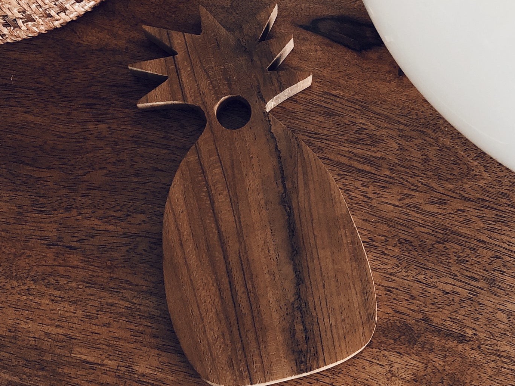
Report the depth value at the pineapple-shaped wooden board located at <252, 218>. No need to be exact.
63 cm.
How long is the pineapple-shaped wooden board located at <252, 218> physically? No need to be exact.
24 cm.
